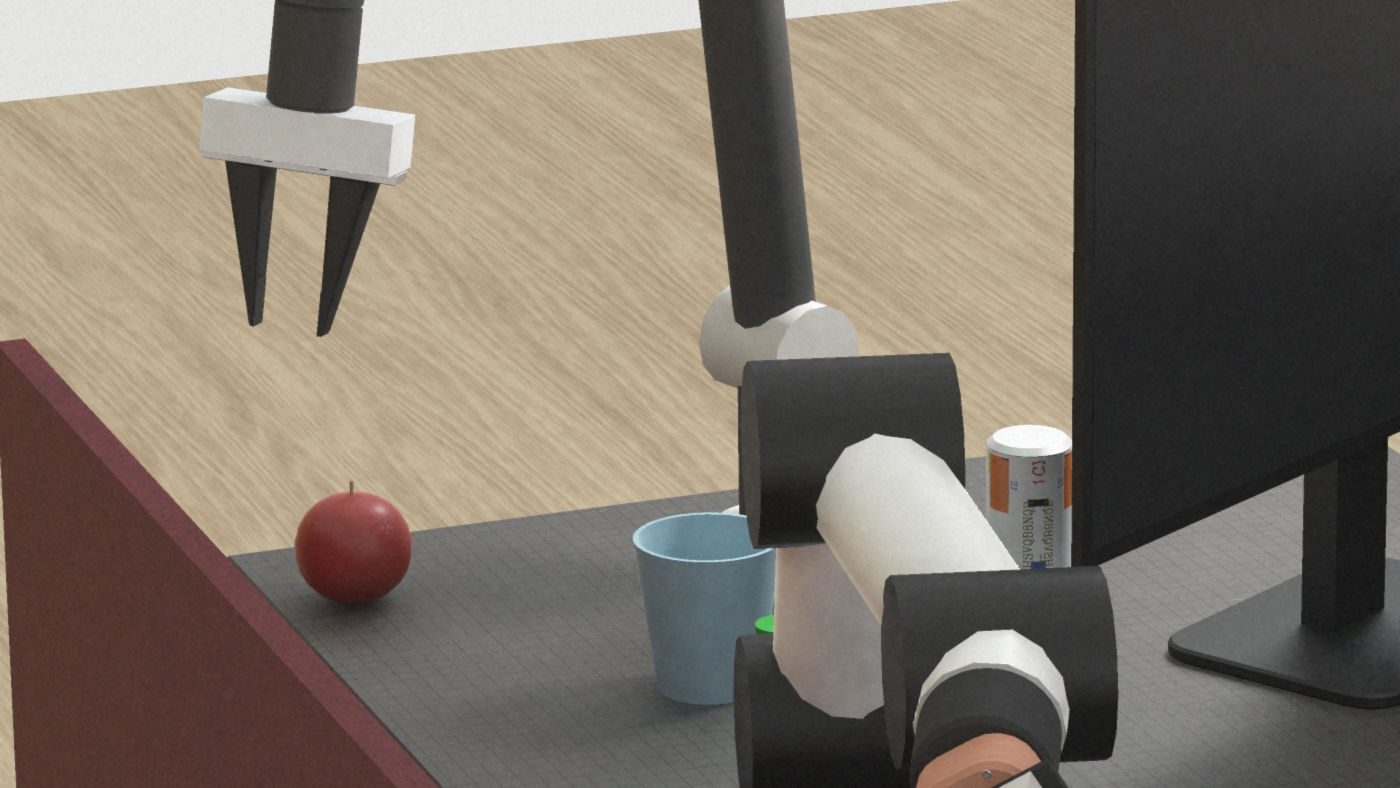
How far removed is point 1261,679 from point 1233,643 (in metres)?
0.049

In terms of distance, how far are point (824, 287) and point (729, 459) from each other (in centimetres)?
64.9

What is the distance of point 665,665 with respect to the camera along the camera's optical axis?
386.8cm

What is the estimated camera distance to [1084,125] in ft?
11.876

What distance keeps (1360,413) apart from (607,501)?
9.805 ft

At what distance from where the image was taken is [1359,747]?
3.785 m

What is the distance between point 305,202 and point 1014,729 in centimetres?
481.1

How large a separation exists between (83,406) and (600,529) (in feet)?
1.353

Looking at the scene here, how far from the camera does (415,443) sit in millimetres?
7041

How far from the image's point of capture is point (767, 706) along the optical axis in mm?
3518

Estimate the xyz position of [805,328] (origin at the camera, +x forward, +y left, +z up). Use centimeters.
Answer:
(400.4, -6.6, 4.1)

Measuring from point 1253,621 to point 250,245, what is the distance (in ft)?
2.229

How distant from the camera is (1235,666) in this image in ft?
12.782

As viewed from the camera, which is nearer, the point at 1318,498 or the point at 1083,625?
the point at 1083,625

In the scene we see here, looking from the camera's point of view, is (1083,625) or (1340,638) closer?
(1083,625)

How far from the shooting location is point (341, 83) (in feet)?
12.273

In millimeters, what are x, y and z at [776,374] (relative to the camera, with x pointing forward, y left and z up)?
(3432, -41, 10)

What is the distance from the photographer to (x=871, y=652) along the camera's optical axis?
11.472 feet

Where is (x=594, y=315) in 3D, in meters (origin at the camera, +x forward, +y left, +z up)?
(7.487, 0.124, 0.092)

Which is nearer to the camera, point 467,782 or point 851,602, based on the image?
point 851,602

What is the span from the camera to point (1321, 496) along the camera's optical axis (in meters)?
3.926
